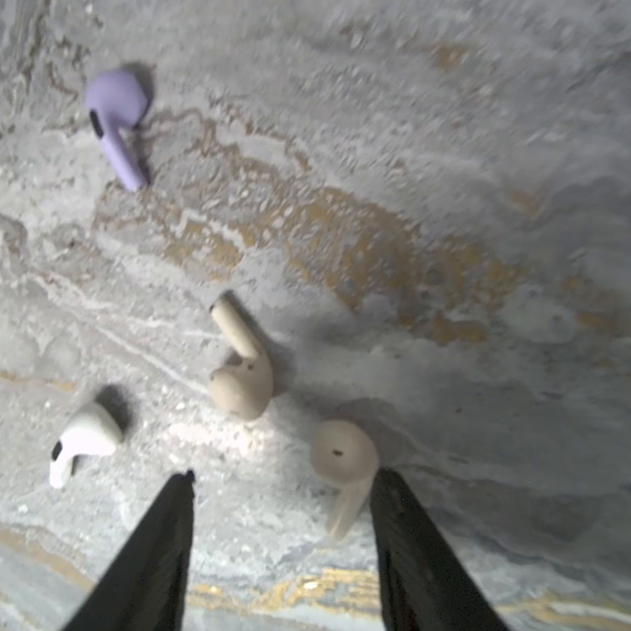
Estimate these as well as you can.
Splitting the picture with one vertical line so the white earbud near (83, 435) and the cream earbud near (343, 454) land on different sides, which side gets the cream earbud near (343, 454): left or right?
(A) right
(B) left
A
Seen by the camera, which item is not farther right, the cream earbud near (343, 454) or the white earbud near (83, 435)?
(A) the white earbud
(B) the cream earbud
A
